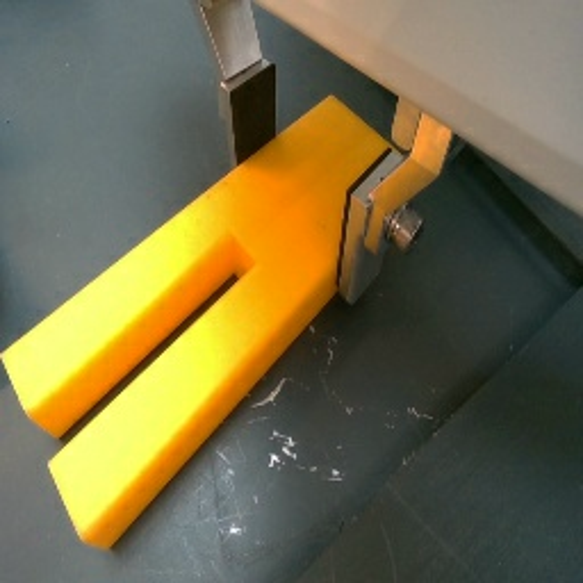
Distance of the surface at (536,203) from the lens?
Roughly 156 mm.

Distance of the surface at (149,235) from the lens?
Roughly 152 mm.

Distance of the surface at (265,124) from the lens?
Roughly 157 mm.

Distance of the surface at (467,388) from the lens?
Roughly 132 mm.

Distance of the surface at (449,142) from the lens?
Roughly 95 mm.

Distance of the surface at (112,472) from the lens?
Roughly 104 mm.

